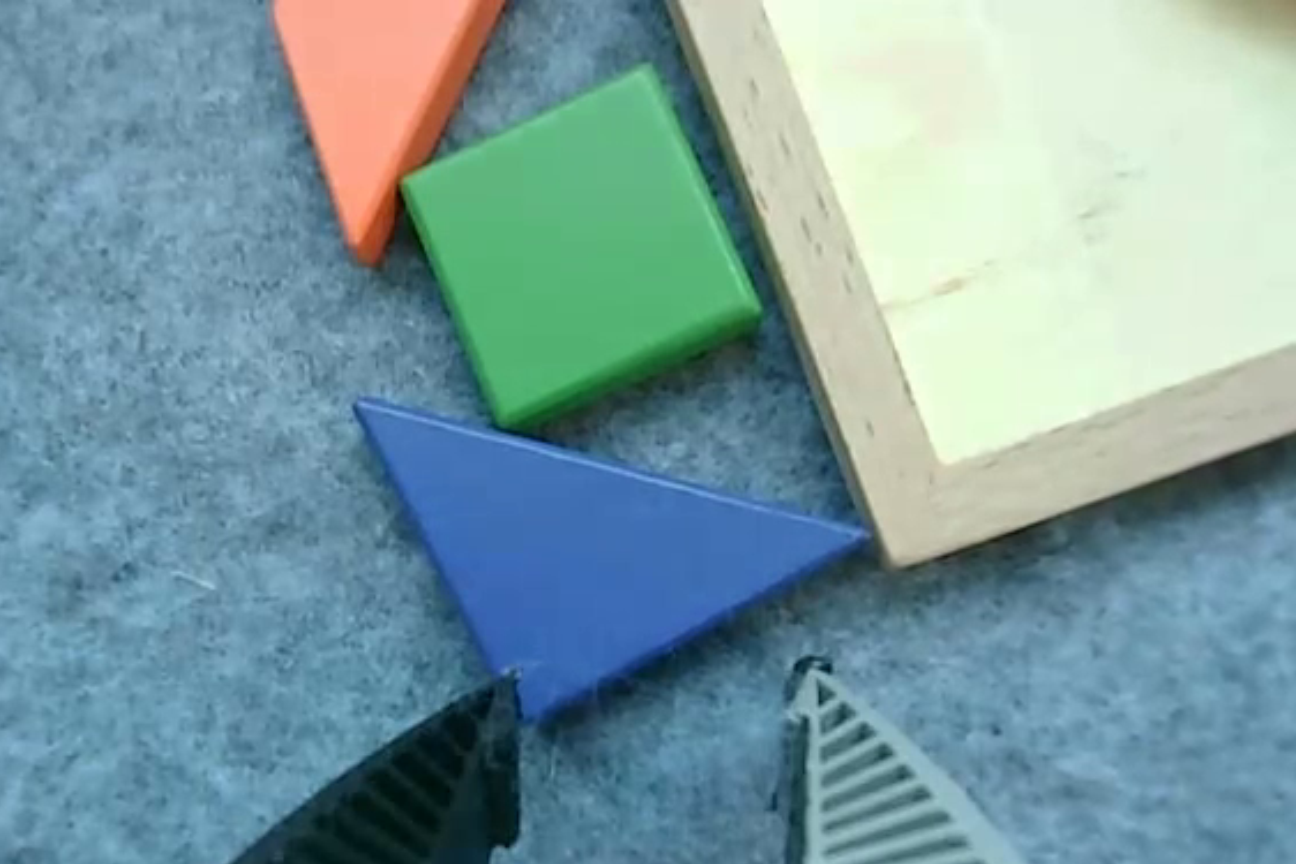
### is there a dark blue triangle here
Yes.

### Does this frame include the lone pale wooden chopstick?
No.

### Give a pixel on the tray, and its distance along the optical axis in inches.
<838, 369>, 5 in

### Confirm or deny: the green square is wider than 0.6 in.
Yes.

